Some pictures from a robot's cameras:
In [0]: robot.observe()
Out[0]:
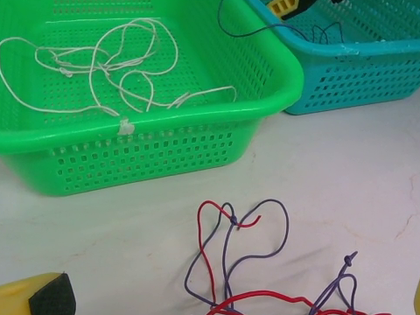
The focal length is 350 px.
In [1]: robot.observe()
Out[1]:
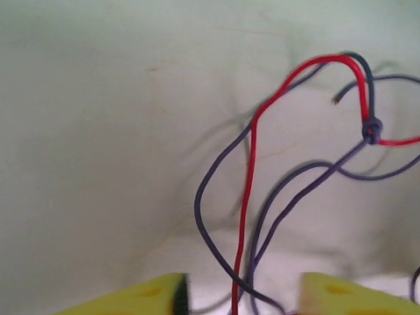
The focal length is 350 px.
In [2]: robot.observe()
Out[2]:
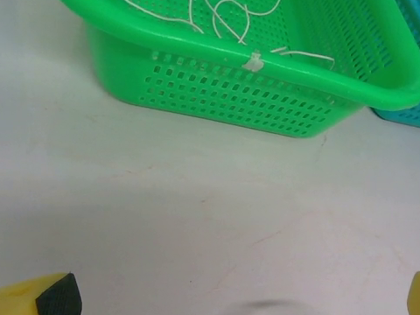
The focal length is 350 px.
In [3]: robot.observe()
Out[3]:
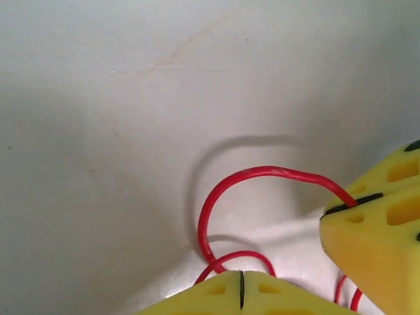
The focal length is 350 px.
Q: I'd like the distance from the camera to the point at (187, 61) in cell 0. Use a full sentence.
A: The depth of the point at (187, 61) in cell 0 is 17.4 inches.
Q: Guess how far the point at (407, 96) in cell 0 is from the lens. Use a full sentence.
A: Measured from the camera, the point at (407, 96) in cell 0 is 16.9 inches away.
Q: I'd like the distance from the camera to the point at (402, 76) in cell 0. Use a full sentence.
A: The range from the camera to the point at (402, 76) in cell 0 is 14.9 inches.
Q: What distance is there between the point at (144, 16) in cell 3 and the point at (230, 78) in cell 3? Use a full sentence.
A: The real-world distance between the point at (144, 16) in cell 3 and the point at (230, 78) in cell 3 is approximately 1.2 inches.
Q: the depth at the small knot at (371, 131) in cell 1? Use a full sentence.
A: Along the camera's viewing axis, the small knot at (371, 131) in cell 1 is 5.5 inches out.
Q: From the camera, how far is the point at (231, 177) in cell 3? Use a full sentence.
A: Seen from the camera, the point at (231, 177) in cell 3 lies at a depth of 4.2 inches.
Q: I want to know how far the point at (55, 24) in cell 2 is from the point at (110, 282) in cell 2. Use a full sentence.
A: Taking depth into account, the point at (55, 24) in cell 2 and the point at (110, 282) in cell 2 are 8.0 inches apart.
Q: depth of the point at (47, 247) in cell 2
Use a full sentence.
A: The depth of the point at (47, 247) in cell 2 is 7.5 inches.
